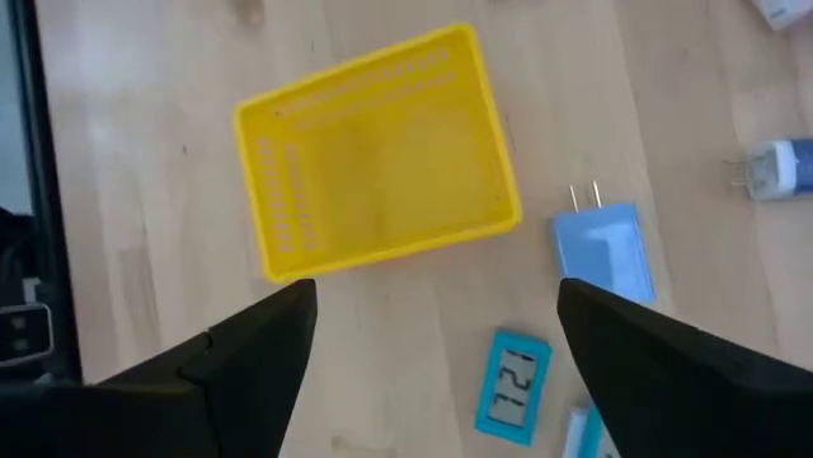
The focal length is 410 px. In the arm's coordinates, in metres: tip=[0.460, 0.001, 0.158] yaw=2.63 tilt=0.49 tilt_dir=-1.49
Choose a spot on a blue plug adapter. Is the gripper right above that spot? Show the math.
Blue plug adapter: at (606, 249)
Spot straight below the gripper: (494, 265)
Gap right in the picture ≈ 0.063 m
Gap up in the picture ≈ 0.012 m
Picture right, in the arm's axes = (cos(yaw), sin(yaw)) = (cos(2.63), sin(2.63)) = (-0.872, 0.490)
Picture up, in the arm's axes = (-sin(yaw), cos(yaw)) = (-0.490, -0.872)
Move = gap right · picture right + gap up · picture up = 0.063 · (-0.872, 0.490) + 0.012 · (-0.490, -0.872) = (-0.061, 0.020) m
New position = tip + move = (0.460, 0.001) + (-0.061, 0.020) = (0.399, 0.021) m
Length of the move = √((-0.061)² + 0.020²) = 0.064 m
Lined up (within 0.02 m)? 0.064 ≥ 0.02, so no
